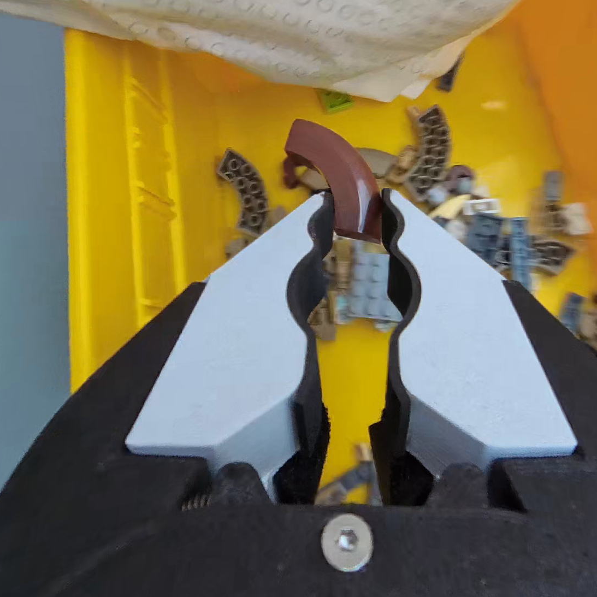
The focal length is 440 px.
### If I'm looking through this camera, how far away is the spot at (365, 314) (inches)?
8.3

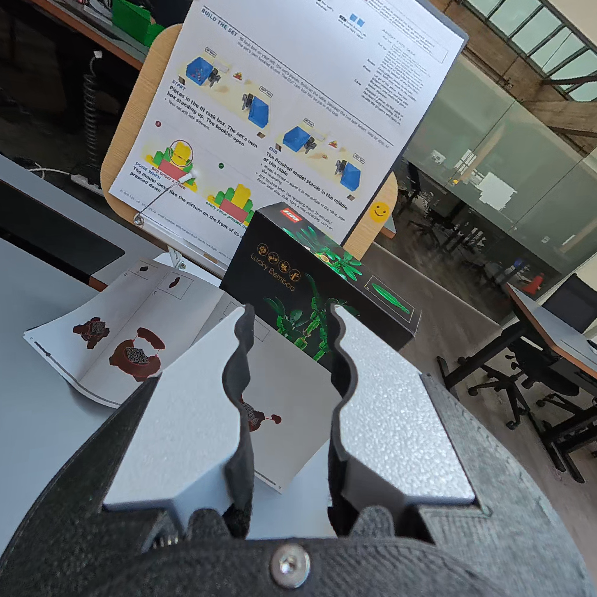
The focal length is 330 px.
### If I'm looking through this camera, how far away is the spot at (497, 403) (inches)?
105.3

